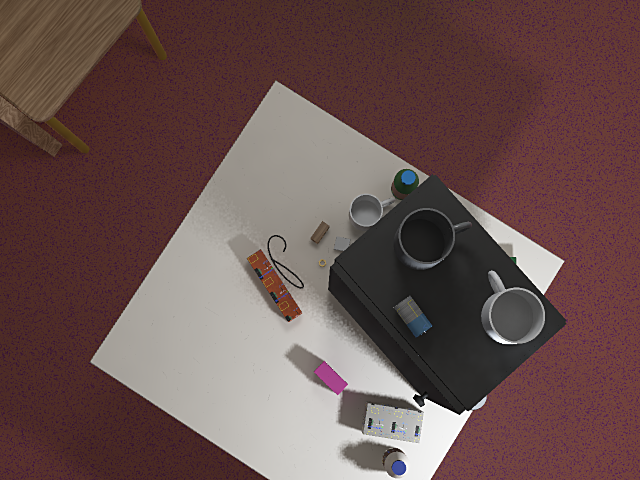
Of the pair the bottle at column 396, row 463 and the spot at pixel column 554, row 97, the one farther out is the spot at pixel column 554, row 97.
Of the pair the mug at column 512, row 313 and the spot at pixel column 154, row 275, the one farther out is the spot at pixel column 154, row 275.
Of the pair the spot at pixel column 332, row 138 and the spot at pixel column 609, row 88, the one farther out is the spot at pixel column 609, row 88.
Of the pair the spot at pixel column 595, row 183 and the box at column 330, row 378, the one farther out is the spot at pixel column 595, row 183.
Of the pair the spot at pixel column 289, row 320 and the spot at pixel column 210, row 6, the one farther out is the spot at pixel column 210, row 6.
